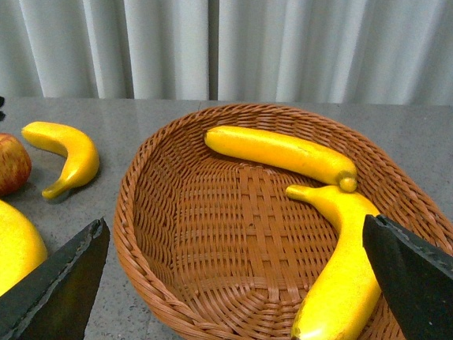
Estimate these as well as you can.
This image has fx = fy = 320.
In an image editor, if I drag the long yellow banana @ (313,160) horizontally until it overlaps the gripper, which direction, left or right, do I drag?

left

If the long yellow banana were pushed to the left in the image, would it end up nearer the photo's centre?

yes

